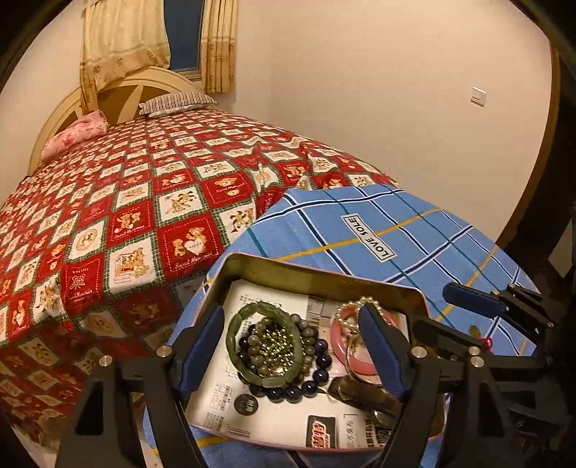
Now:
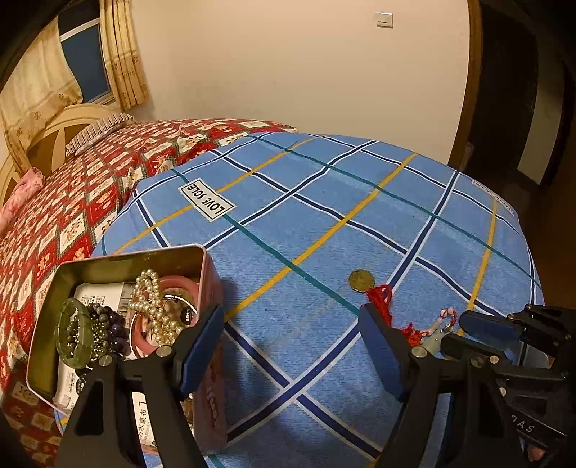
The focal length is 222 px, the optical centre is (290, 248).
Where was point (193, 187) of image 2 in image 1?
[354, 221]
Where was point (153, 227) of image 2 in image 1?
[326, 247]
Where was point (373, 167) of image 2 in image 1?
[475, 252]
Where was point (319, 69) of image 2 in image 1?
[409, 123]
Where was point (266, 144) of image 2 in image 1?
[402, 202]
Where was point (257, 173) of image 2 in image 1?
[403, 228]
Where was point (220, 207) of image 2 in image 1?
[385, 251]
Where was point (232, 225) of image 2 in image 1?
[399, 271]
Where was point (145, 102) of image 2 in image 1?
[229, 93]
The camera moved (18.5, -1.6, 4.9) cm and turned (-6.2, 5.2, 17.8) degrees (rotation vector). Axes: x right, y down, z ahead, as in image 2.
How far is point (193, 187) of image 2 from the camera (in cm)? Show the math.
Same point in image 1: (354, 221)
Lens distortion: too large to triangulate
Estimated depth: about 28.8 cm
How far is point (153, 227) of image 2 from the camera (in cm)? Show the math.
Same point in image 1: (326, 247)
Lens distortion: too large to triangulate
Estimated depth: about 23.9 cm
